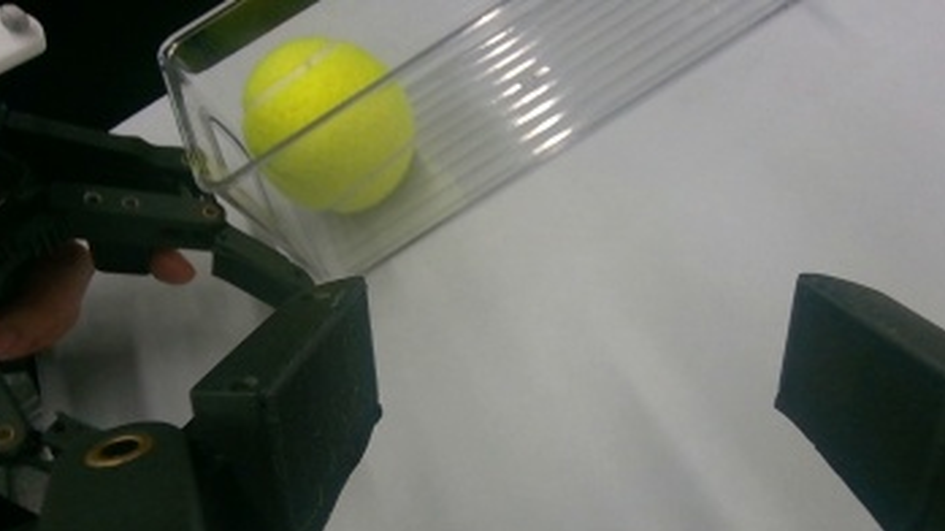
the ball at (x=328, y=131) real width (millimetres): 67
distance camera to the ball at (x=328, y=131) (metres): 0.207
